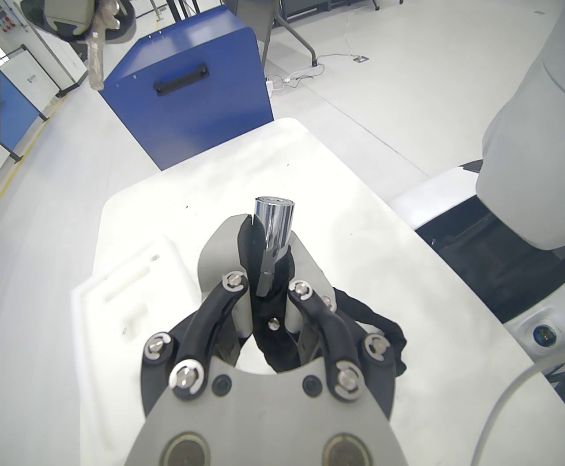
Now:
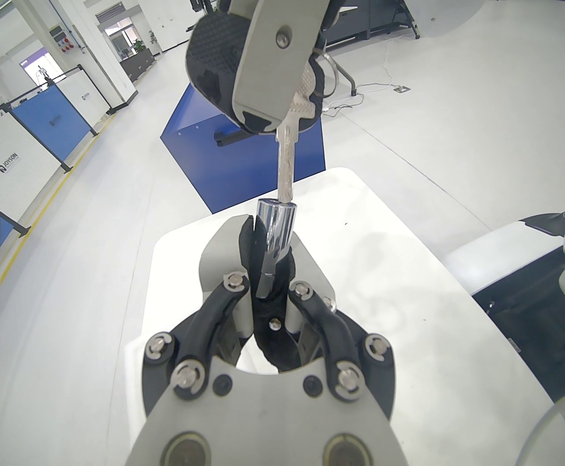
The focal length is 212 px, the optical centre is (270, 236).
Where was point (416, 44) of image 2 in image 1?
[375, 15]
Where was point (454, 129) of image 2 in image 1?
[409, 96]
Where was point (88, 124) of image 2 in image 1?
[37, 108]
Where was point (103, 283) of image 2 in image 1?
[66, 270]
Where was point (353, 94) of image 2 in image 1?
[314, 64]
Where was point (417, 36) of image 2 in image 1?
[377, 7]
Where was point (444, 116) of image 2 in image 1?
[400, 84]
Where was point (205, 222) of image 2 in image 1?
[154, 181]
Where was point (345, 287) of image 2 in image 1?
hidden
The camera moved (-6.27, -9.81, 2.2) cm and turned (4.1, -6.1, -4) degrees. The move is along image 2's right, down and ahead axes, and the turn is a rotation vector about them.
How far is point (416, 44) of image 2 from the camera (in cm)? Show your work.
Same point in image 1: (375, 15)
Lens distortion: too large to triangulate
Depth by eye ≈ 271.0 cm
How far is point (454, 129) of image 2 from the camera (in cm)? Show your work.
Same point in image 1: (409, 96)
Lens distortion: too large to triangulate
Depth by eye ≈ 150.5 cm
